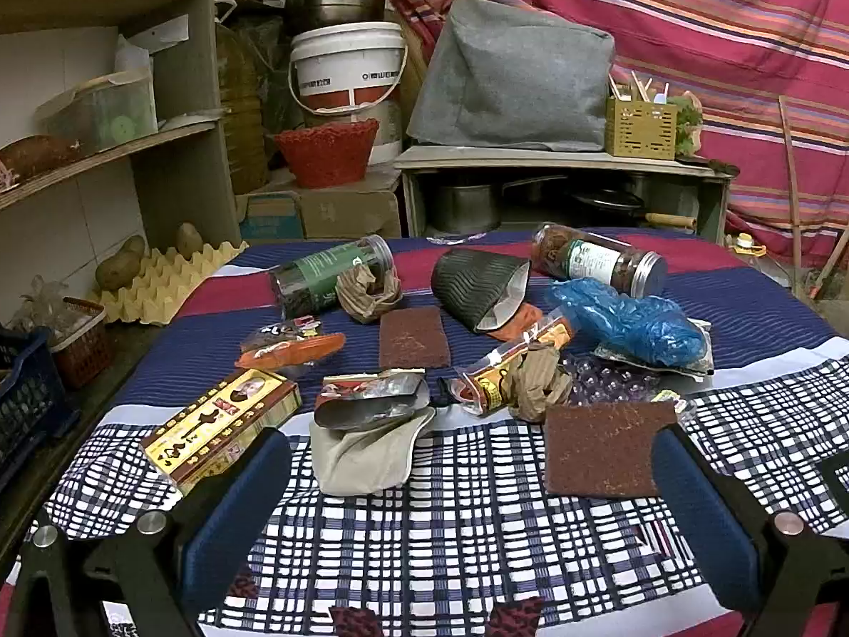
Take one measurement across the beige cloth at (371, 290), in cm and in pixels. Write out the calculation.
True size ≈ 6.1 cm
Edge pixels: (340, 304), (399, 279)
Size in the image = √((399 − 340)² + (304 − 279)²) = 64 px
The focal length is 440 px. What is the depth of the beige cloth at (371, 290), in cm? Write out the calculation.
Depth = focal length × true size / size in the image = 440 × 6.1 / 64 = 41.9 cm
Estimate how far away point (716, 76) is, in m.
1.097
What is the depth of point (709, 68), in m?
1.082
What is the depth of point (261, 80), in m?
0.972
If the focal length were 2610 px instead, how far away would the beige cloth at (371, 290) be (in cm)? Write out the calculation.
Depth = focal length × true size / size in the image = 2610 × 6.1 / 64 = 248.8 cm
